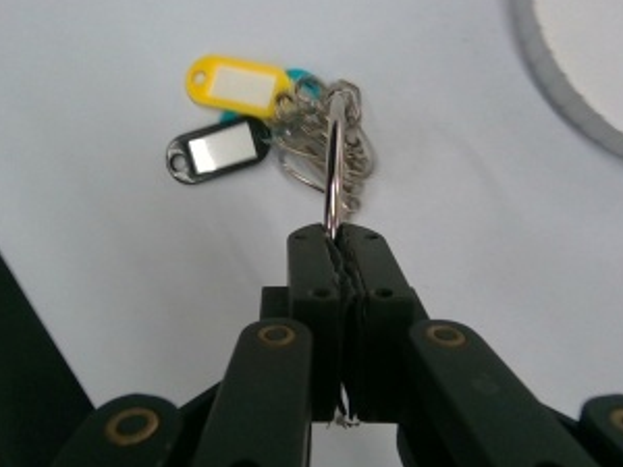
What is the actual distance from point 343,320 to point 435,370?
24mm

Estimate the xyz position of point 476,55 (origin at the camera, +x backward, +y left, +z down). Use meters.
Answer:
(-0.187, -0.067, -0.073)

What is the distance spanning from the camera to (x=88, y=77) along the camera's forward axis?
0.657ft

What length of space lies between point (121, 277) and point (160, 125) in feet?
0.231

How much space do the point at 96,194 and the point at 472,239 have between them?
16.5cm

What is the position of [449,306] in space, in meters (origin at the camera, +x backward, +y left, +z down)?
(-0.189, -0.057, 0.030)

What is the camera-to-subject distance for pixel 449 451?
0.203 ft

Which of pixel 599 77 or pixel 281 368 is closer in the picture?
pixel 281 368

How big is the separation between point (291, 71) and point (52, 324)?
0.157 meters

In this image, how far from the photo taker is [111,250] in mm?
201

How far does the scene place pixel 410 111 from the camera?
18.9 cm

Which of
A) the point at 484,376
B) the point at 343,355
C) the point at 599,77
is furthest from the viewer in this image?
the point at 599,77

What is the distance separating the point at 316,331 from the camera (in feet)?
0.268

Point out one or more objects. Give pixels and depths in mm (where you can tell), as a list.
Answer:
- yellow tag (237, 84): 190 mm
- teal tag (302, 79): 185 mm
- black tag (214, 152): 191 mm
- silver key ring (333, 175)

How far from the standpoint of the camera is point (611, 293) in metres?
0.184

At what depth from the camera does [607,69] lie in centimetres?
17.0

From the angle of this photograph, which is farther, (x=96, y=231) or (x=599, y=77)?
(x=96, y=231)

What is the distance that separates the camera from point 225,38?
19.5 cm
